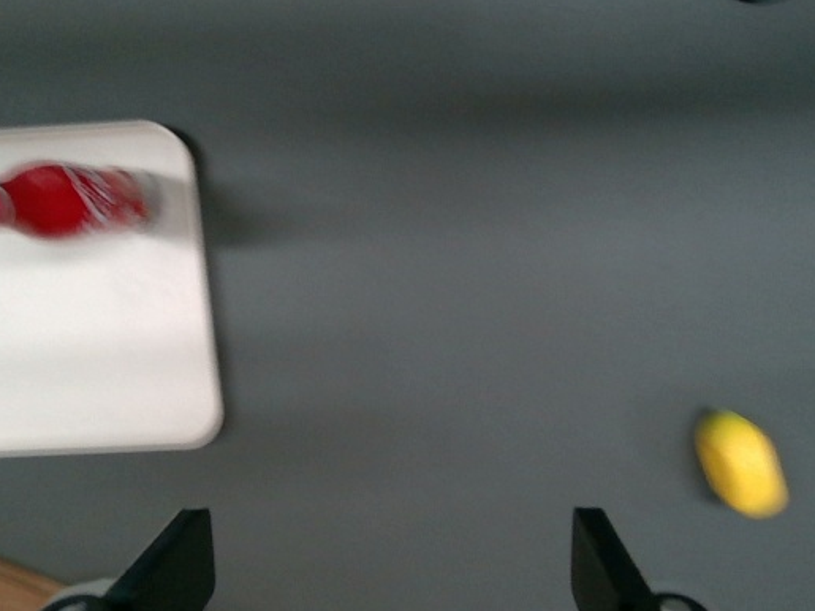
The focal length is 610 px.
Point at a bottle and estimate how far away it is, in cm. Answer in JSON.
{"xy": [53, 200], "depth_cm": 36.7}
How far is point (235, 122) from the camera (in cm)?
48.3
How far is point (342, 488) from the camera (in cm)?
53.5
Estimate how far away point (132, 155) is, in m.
0.485
